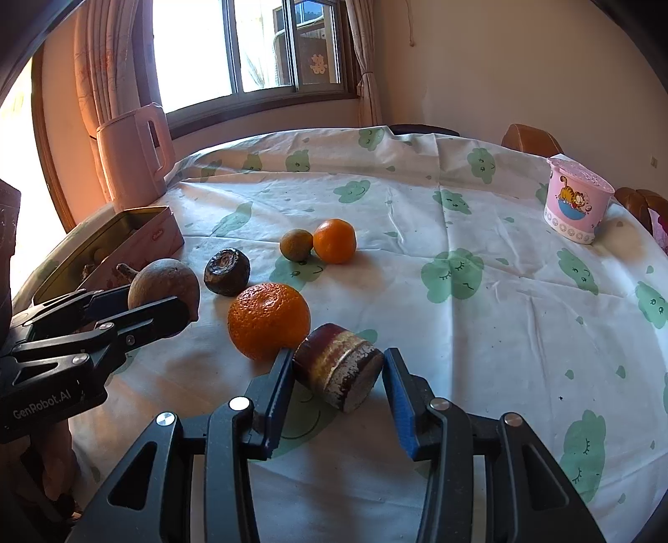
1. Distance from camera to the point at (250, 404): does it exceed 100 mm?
no
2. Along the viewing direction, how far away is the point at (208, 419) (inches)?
2.7 in
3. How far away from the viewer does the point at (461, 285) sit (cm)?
16.7 cm
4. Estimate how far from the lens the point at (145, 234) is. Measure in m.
0.201 m
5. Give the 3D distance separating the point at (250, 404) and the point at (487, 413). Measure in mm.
112 mm
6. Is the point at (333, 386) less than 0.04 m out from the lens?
no
